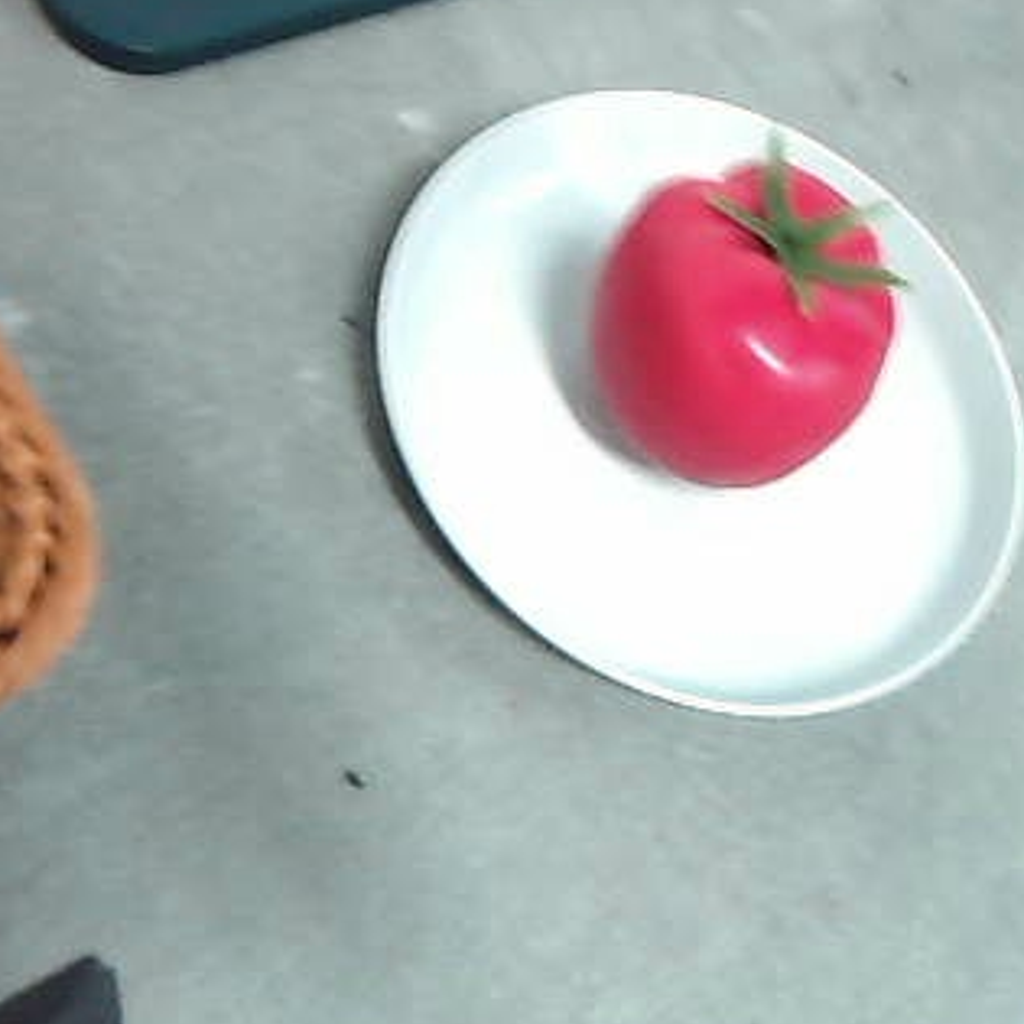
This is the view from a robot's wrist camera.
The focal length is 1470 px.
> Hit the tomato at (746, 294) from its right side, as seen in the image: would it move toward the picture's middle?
yes
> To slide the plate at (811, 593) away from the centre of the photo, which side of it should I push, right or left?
left
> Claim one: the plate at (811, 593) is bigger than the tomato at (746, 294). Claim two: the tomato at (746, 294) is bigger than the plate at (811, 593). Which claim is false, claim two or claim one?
claim two
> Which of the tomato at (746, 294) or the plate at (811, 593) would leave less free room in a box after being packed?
the plate
